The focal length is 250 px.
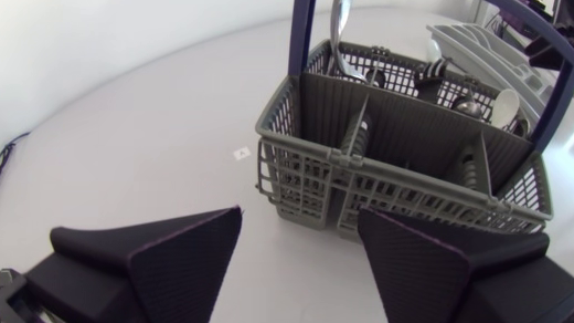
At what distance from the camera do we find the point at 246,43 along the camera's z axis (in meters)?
0.49

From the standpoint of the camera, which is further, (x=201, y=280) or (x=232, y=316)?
(x=232, y=316)

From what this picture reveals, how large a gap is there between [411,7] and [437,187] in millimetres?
971

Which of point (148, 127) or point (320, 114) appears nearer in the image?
point (320, 114)

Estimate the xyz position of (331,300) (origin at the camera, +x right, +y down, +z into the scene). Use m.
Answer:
(0.037, 0.119, 0.189)

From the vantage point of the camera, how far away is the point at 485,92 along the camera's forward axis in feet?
0.62

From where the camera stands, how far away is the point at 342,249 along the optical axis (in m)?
0.22

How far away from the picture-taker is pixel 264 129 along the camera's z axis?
6.17 inches

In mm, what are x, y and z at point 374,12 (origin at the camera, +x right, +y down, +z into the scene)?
(262, -449, 629)

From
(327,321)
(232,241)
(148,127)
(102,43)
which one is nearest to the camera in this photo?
(232,241)

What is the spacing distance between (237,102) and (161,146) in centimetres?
12.9

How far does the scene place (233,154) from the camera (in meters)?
0.30

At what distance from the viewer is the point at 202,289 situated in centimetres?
7.4

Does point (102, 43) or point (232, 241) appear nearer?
point (232, 241)

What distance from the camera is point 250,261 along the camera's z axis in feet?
0.70

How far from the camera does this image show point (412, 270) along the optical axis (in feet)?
0.20

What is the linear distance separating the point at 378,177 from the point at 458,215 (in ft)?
0.19

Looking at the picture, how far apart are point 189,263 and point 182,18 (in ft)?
1.87

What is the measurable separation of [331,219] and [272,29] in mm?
490

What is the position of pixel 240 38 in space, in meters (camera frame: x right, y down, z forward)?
(-0.110, -0.279, 0.517)

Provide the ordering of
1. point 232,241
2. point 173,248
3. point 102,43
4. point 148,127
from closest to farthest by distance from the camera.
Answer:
1. point 173,248
2. point 232,241
3. point 148,127
4. point 102,43

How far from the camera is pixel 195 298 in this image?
7.0 cm

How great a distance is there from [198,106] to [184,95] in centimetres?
4.7
